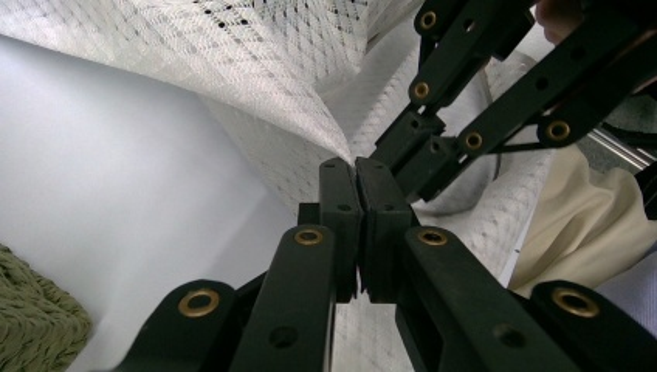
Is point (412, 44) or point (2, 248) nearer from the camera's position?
point (2, 248)

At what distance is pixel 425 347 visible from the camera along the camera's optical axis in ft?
0.222

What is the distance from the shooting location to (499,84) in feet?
0.718

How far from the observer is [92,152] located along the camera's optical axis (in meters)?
0.146

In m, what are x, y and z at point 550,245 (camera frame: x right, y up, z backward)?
(0.168, -0.045, -0.253)

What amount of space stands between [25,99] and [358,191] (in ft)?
0.523

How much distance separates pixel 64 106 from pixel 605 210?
0.353m

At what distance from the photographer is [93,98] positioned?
15.6cm

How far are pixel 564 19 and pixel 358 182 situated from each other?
0.100 metres

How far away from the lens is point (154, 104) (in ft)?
0.528

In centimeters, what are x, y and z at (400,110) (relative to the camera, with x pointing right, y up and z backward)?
(4.0, 4.2, -18.8)

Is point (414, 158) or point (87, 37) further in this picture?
point (87, 37)

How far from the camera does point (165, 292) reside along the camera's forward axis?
0.131 metres

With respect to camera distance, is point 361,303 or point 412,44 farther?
point 412,44

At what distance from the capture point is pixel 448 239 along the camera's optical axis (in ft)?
0.230

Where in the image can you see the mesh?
[310,132]

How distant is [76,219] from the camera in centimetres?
13.4

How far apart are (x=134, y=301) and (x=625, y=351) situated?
0.468 feet
